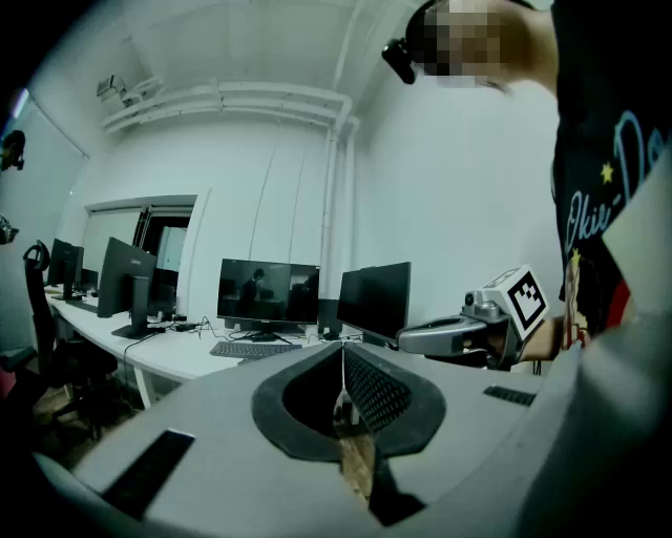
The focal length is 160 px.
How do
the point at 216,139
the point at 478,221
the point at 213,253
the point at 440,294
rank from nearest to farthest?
the point at 478,221, the point at 440,294, the point at 213,253, the point at 216,139

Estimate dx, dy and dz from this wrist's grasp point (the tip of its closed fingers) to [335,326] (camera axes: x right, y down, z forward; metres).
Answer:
(-0.033, 0.361, 0.951)

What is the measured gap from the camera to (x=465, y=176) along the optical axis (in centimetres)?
58.5

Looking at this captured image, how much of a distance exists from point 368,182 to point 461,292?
1333 mm

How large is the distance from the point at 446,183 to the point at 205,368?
1.355 m

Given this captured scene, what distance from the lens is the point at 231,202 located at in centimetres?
111.6

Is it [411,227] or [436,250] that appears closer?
[436,250]

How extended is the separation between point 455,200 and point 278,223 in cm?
120.1

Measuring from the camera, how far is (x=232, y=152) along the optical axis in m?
1.166

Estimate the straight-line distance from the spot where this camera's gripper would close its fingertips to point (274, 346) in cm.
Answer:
76.5

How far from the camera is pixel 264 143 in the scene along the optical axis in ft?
4.172

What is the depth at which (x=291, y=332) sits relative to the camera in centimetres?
99.9

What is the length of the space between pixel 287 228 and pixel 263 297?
601 millimetres

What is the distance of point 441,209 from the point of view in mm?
728

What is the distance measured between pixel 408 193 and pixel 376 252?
1.619ft

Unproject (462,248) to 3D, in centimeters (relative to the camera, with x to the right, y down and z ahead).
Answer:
(56.4, -8.3, 61.6)

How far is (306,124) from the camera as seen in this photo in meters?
1.412

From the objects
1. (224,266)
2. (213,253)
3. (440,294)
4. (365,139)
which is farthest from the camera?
(365,139)

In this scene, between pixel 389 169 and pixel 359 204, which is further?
pixel 359 204

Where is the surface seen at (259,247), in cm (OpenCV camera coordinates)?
(-61.0, -14.9, 114.0)

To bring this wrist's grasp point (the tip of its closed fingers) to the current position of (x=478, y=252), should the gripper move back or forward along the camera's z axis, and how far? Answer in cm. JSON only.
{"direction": "forward", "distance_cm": 43.3}

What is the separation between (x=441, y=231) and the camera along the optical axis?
2.387ft

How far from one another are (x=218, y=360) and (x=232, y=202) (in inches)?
46.58

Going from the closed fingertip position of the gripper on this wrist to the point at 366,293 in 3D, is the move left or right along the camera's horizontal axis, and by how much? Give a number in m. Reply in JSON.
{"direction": "right", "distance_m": 0.133}

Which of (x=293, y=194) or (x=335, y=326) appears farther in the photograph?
(x=293, y=194)

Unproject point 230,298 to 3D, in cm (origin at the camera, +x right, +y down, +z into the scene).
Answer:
(-65.1, 19.4, 83.3)

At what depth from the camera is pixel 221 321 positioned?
3.171 ft
